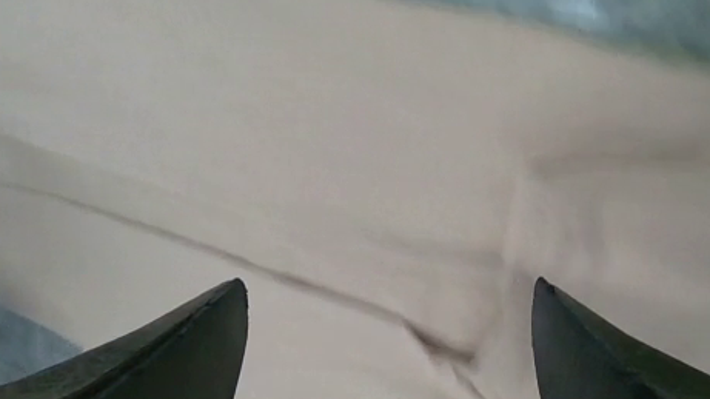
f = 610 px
> if the hand moves 200 mm straight ahead, does it still fall short of the tan cloth at column 407, row 159
True or false?
False.
> Left/right offset of the tan cloth at column 407, row 159 with respect to the end effector in millimeters?
It's 4 mm to the right.
